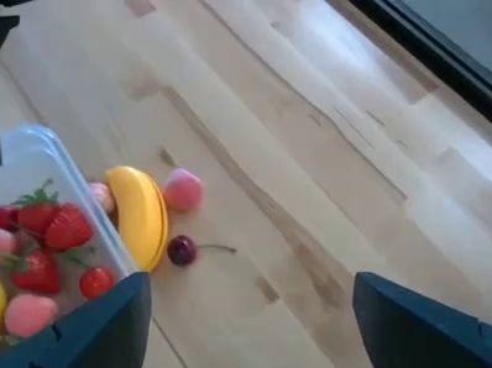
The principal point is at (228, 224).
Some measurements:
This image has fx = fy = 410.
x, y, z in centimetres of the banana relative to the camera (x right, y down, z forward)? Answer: [-6.2, -0.5, 30.0]
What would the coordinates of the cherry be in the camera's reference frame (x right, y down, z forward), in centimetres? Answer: [-3.2, 2.2, 30.2]
